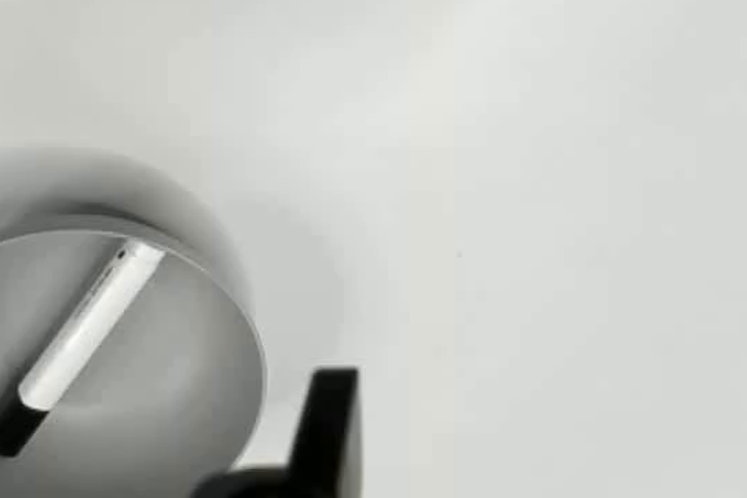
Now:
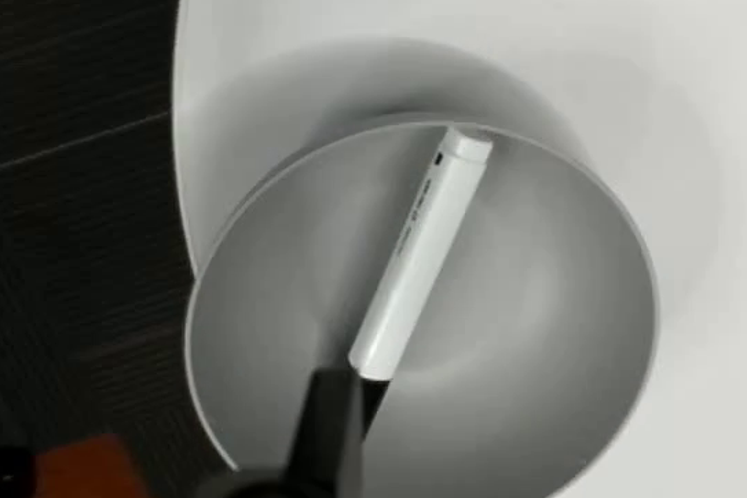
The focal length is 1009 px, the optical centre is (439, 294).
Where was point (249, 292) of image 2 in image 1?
out of view
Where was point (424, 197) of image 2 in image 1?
[104, 279]
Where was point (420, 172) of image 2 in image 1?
[104, 260]
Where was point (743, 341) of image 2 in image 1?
hidden
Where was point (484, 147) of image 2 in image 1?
[158, 254]
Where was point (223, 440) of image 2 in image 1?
out of view
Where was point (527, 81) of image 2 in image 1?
[206, 207]
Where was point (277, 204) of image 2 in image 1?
out of view
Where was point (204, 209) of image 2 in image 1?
out of view
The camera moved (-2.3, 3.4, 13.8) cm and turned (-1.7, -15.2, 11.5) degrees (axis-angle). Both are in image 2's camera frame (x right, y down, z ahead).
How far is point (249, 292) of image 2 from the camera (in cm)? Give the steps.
Match in image 1: out of view, so can't triangulate
Estimated depth ~ 37.8 cm
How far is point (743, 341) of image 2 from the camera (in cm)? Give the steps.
Match in image 1: hidden, so can't triangulate
Estimated depth ~ 46.8 cm
